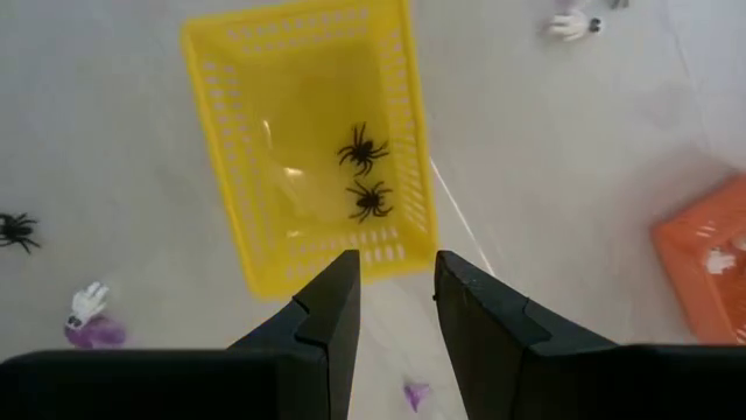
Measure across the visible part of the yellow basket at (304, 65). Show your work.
Real size ≈ 11.1 cm
Edges: (214, 162), (424, 125)
Size in the image = sqrt((424 - 214)^2 + (162 - 125)^2) = 213 px
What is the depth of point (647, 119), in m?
0.270
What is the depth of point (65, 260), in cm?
25.8
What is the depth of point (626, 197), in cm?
28.4
